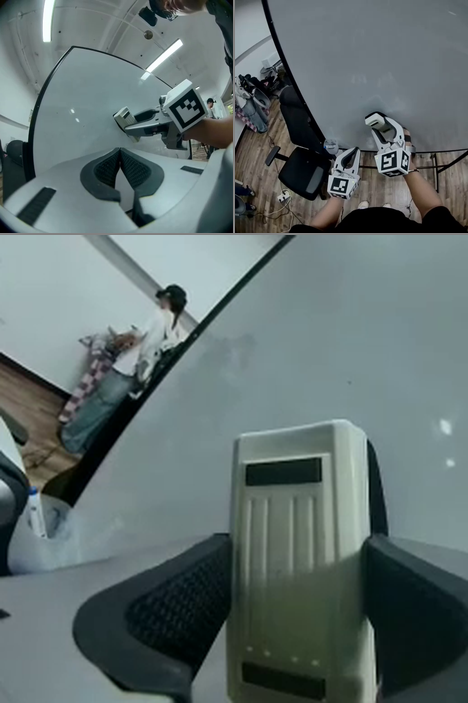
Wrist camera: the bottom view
- From the camera, how far is the surface at (179, 248)?
- Estimated at 69.6 inches.
- Find the depth of the eraser at (301, 570).
- Somewhere near 3.9 inches.
- Find the distance between the surface at (291, 282) and the camera.
- I'd estimate 9.4 inches.
- how far is it the surface at (412, 241) to the eraser at (301, 570)
- I'd say 10.8 inches.
- What distance is there between the surface at (179, 248) and the surface at (87, 291)?
- Just about 31.1 inches.
